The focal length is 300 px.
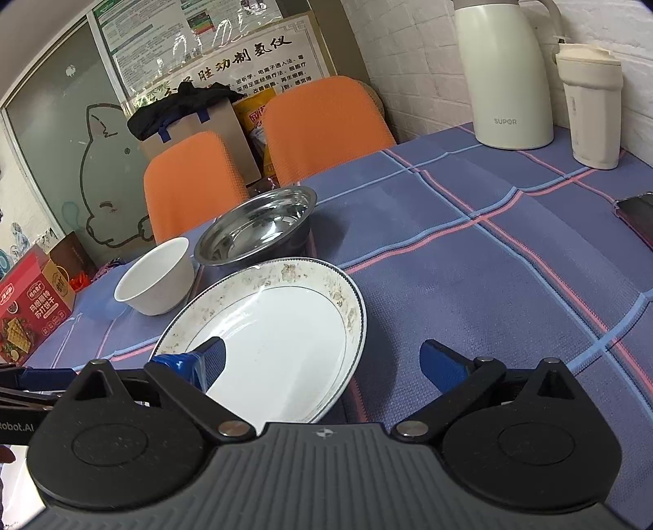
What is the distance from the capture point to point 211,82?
3.660ft

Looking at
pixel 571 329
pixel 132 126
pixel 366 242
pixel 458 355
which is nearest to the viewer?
pixel 458 355

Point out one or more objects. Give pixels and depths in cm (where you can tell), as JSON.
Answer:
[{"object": "red box", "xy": [33, 310]}, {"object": "plate", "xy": [294, 310], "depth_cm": 23.9}, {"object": "dark phone", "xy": [639, 216]}, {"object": "steel bowl", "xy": [257, 232], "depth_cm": 35.3}]

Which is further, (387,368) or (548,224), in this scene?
(548,224)

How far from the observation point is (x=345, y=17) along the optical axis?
101.4 centimetres

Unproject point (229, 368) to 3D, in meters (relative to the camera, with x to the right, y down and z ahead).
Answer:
(-0.075, 0.078, 0.218)

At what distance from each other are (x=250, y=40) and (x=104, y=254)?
4.768 ft

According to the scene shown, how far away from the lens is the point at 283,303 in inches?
9.78

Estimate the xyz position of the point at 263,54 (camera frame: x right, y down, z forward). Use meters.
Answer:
(-0.279, -0.936, 1.079)

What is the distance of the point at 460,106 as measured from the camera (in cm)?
63.5

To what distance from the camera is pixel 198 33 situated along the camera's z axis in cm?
96.6

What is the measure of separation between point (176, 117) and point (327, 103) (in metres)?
0.627

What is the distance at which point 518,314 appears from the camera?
168 millimetres

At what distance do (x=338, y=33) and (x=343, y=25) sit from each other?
45mm

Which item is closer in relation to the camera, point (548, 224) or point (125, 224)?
point (548, 224)

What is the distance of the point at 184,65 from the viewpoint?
1040 mm

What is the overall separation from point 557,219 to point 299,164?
0.792 meters

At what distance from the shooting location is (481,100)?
342 mm
